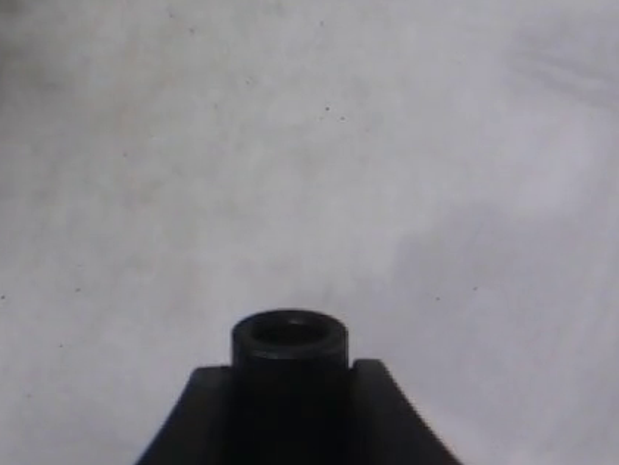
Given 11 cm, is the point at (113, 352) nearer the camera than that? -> no
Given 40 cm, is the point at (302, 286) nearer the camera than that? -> yes
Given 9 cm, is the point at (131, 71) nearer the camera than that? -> no
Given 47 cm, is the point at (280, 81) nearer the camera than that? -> yes
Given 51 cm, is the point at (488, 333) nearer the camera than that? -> yes
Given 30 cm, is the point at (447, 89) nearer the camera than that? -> yes
